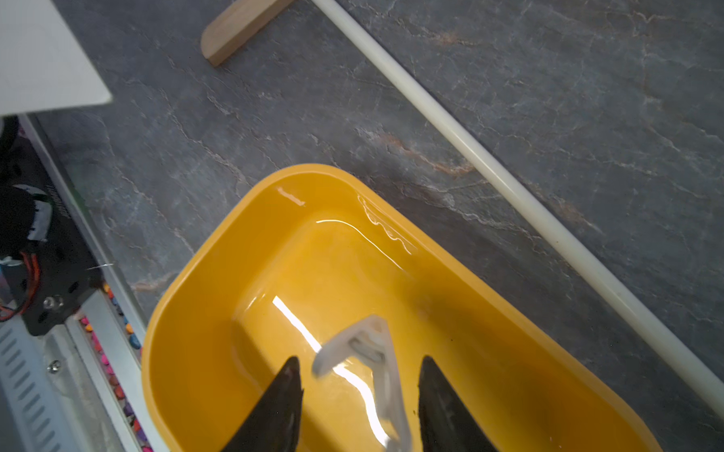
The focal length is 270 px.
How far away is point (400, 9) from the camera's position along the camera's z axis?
0.808 feet

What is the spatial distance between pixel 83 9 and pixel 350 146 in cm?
37.8

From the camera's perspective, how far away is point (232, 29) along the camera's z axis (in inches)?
10.05

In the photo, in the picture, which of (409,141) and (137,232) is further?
(137,232)

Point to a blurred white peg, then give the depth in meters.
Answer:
(370,362), 0.192 meters

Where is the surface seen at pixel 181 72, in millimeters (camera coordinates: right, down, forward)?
(-186, -147, 272)

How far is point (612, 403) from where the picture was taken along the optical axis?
122mm

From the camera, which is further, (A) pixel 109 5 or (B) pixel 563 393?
(A) pixel 109 5

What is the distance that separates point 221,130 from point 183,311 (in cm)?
15.9

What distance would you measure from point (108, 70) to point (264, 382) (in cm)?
34.7

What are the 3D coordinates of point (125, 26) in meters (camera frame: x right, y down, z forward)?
(-0.267, -0.210, 0.296)

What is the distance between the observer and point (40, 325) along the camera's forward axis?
230 mm

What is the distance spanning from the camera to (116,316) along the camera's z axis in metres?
0.234

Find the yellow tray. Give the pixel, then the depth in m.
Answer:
(227, 278), 0.189 m

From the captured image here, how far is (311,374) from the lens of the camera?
198 millimetres

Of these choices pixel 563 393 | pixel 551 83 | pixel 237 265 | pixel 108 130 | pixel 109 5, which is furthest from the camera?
pixel 109 5

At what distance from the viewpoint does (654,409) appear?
0.169m

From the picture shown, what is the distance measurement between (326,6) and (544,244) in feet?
0.837

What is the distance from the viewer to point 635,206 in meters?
0.190
